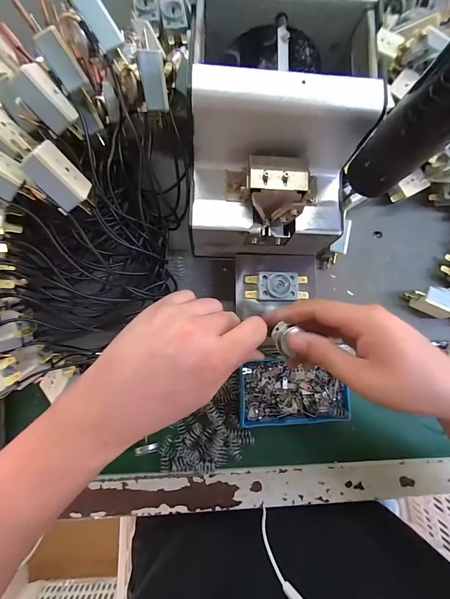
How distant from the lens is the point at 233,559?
0.296 meters

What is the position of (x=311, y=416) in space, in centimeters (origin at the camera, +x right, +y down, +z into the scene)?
(9.1, 12.4, 32.4)

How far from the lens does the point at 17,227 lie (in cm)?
22.1

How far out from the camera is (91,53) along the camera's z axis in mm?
212

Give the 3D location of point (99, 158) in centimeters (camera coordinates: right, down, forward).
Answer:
(-10.6, -11.9, 25.7)

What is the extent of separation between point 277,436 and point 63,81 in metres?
0.368

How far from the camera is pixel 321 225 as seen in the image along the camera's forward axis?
0.824ft

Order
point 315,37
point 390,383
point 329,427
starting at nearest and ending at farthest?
point 390,383
point 315,37
point 329,427

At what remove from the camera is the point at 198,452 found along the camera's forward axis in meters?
0.319

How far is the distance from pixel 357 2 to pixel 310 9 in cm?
3.2

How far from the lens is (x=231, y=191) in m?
0.248

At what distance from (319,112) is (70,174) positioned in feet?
0.572

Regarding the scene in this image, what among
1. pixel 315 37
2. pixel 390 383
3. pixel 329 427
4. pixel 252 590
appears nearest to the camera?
pixel 390 383

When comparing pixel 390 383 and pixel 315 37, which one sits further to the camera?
pixel 315 37

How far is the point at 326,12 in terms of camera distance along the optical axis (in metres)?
0.217

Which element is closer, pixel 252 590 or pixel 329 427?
pixel 252 590

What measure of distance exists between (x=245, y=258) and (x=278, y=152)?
0.099m

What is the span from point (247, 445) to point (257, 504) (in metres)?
0.062

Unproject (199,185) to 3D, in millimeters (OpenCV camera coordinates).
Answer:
(-21, -95, 254)

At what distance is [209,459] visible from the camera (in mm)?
320

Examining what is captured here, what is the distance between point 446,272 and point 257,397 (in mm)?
242

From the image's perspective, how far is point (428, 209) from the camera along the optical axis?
34.5cm

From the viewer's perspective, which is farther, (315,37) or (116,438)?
(315,37)
